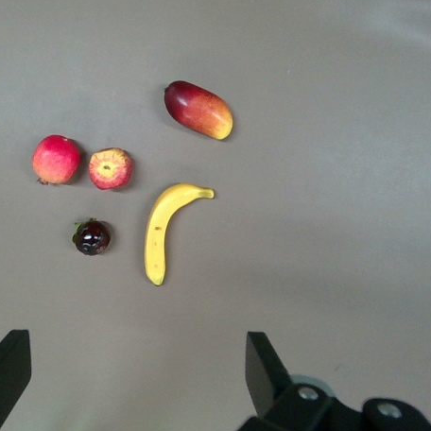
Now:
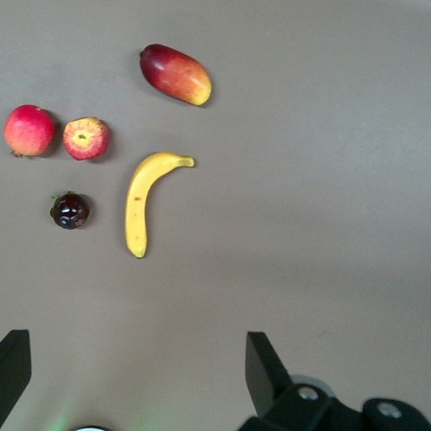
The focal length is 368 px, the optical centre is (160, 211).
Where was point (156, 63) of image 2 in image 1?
[180, 99]
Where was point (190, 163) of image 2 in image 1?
[210, 195]
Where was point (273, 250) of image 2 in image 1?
[290, 282]
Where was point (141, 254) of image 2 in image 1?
[159, 282]
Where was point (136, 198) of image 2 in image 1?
[156, 228]
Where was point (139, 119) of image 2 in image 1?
[161, 151]
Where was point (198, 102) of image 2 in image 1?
[219, 137]
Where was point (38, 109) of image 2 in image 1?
[65, 139]
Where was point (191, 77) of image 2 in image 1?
[214, 114]
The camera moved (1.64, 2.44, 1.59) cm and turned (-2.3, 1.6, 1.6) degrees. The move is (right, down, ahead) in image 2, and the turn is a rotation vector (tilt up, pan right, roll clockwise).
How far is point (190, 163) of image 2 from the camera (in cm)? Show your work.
Same point in image 1: (210, 195)
Lens distortion: small
Without the rotation = (210, 195) rotated by (2.3, -1.6, -1.6) degrees = (199, 179)
Shift in y = 179 − 163 = 16 px
Pixels from centre = 179 − 211 = -32 px
Depth = (focal length × move down − pixels from centre × move ahead) ÷ shift = (368 × 2.44 − (-32) × 1.59) ÷ 16 = (897.92 − (-50.88)) ÷ 16 = 948.8 ÷ 16 = 59.3 cm
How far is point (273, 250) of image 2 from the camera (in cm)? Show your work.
Same point in image 1: (290, 282)
Lens distortion: small
Without the rotation = (290, 282) rotated by (2.3, -1.6, -1.6) degrees = (279, 263)
Shift in y = 263 − 250 = 13 px
Pixels from centre = 263 − 211 = 52 px
Depth = (focal length × move down − pixels from centre × move ahead) ÷ shift = (368 × 2.44 − 52 × 1.59) ÷ 13 = (897.92 − 82.68) ÷ 13 = 815.24 ÷ 13 = 62.7 cm
